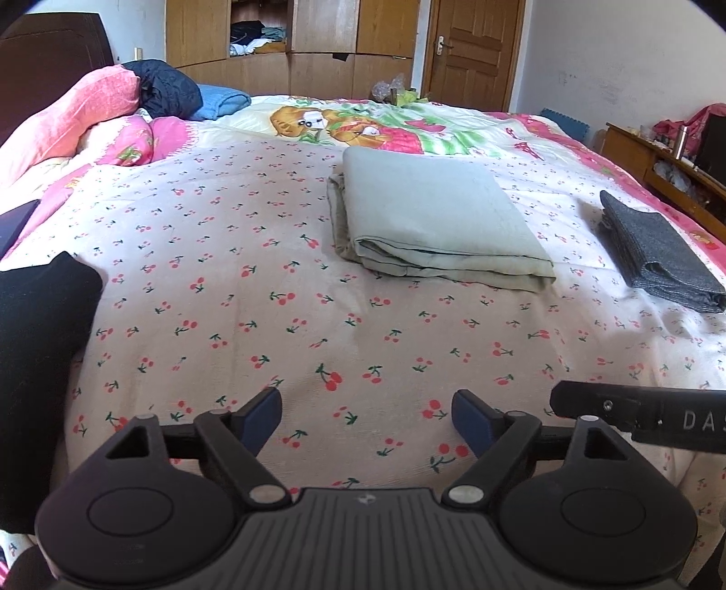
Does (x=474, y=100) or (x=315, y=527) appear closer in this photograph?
(x=315, y=527)

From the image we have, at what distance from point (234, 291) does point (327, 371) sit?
0.339ft

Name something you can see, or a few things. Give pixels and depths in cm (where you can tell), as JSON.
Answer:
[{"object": "side shelf", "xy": [657, 159]}, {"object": "folded dark grey garment", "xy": [657, 253]}, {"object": "bed", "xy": [236, 282], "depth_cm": 25.1}, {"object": "door", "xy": [472, 46], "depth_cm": 210.7}, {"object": "black cloth", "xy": [41, 341]}, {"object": "cartoon quilt", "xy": [363, 122], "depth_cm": 68.1}]

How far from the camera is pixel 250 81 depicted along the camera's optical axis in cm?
173.2

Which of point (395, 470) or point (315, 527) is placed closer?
point (315, 527)

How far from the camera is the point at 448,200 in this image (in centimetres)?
32.9

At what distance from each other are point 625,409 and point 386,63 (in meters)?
2.38

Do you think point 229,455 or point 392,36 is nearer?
point 229,455

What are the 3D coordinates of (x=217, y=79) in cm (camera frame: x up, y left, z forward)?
(153.4, 96.1, 166.3)

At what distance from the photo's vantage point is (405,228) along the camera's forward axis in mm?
268

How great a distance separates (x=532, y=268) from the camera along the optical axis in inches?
10.85

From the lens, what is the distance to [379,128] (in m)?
0.66

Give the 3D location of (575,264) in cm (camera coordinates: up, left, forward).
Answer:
(5.6, -24.1, 32.9)

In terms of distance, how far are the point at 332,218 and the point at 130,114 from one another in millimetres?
850

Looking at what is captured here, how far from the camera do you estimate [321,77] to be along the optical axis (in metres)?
1.80

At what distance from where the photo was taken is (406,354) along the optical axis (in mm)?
214

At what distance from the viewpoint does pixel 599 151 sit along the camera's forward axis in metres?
1.61

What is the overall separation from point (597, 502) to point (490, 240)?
265mm
